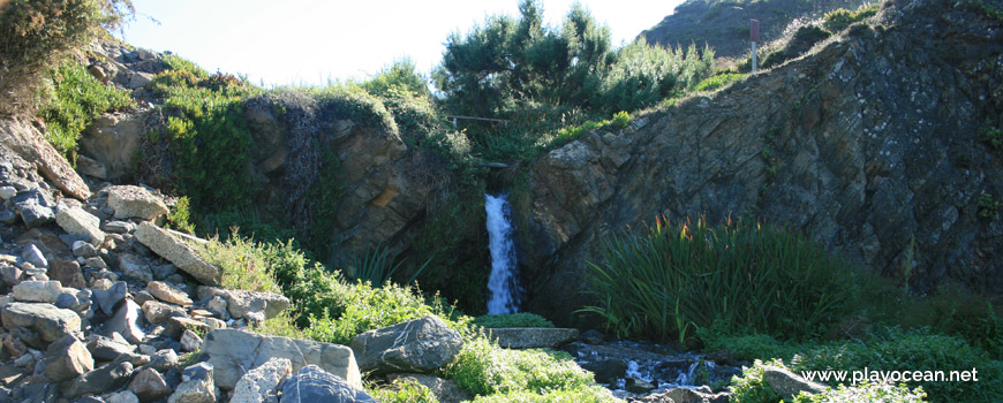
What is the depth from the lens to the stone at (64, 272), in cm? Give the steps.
Opposite edges: (47, 273), (82, 273)
True size across the line of sight ≈ 30.5 cm
Size in pixels = 82 - 47 = 35 px
Focal length ≈ 630 px
Depth = focal length * true size / size in pixels = 630 * 30.5 / 35 = 549.0 cm
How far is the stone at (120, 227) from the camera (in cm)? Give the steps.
Opposite edges: (100, 227), (135, 227)
True size across the line of sight ≈ 35.4 cm
Size in pixels = 135 - 100 = 35 px
Depth = focal length * true size / size in pixels = 630 * 35.4 / 35 = 637.2 cm
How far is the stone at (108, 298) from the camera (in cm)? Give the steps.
Opposite edges: (94, 300), (128, 289)
True size across the line of sight ≈ 28.7 cm
Size in pixels = sqrt((128 - 94)^2 + (300 - 289)^2) = 36 px
Depth = focal length * true size / size in pixels = 630 * 28.7 / 36 = 502.2 cm
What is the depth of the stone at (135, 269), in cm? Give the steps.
Opposite edges: (118, 263), (153, 273)
True size across the line of sight ≈ 34.4 cm
Size in pixels = sqrt((153 - 118)^2 + (273 - 263)^2) = 36 px
Depth = focal length * true size / size in pixels = 630 * 34.4 / 36 = 602.0 cm
